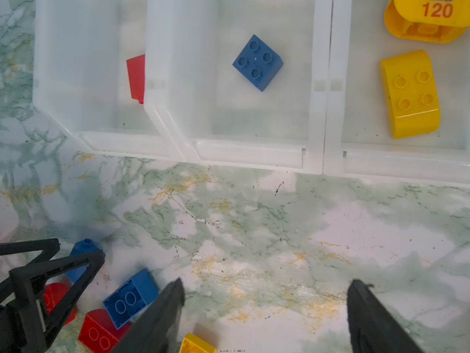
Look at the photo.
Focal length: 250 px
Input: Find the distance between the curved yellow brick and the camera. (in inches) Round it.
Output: 8 inches
